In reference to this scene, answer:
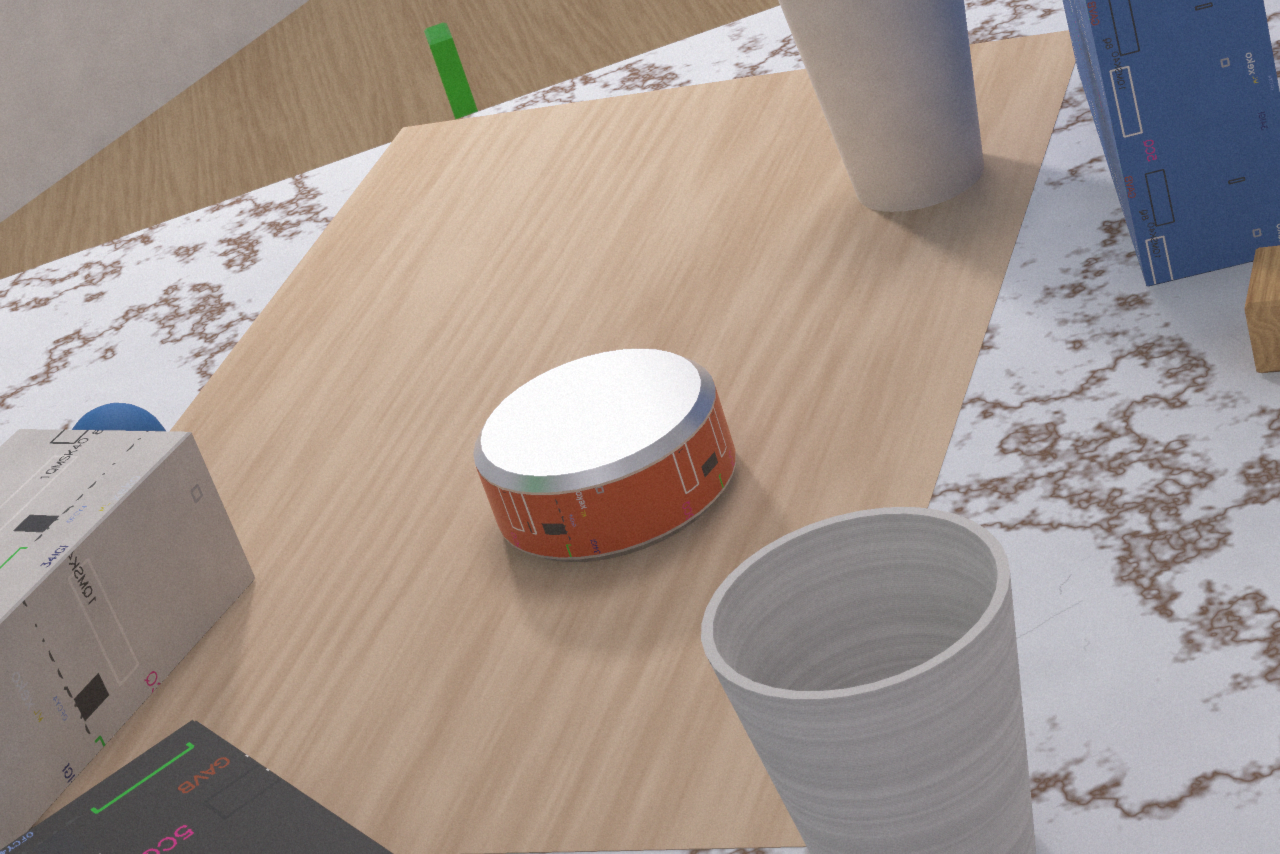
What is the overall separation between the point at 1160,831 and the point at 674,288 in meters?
0.394

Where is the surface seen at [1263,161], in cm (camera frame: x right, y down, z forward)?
(21.2, -9.0, 86.6)

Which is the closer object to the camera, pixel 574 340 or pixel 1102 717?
pixel 1102 717

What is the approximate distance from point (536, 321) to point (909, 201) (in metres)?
0.153

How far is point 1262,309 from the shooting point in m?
0.810

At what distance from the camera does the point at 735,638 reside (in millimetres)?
645

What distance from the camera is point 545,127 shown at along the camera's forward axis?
3.843 feet

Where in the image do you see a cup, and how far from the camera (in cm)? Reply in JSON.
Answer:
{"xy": [905, 730], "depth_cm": 60.1}

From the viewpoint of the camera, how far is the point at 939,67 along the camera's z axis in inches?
37.92

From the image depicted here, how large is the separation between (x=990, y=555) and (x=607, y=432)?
0.235 metres

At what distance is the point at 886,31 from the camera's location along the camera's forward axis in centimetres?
94.8

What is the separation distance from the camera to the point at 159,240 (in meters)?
1.189

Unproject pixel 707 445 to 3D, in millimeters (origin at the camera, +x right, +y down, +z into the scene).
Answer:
(22, 6, 839)

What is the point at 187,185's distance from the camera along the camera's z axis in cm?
361.0

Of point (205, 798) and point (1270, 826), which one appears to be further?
point (205, 798)

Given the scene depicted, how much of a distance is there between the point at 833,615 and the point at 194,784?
207 mm

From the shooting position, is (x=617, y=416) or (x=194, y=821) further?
(x=617, y=416)

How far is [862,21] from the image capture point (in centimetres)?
94.5
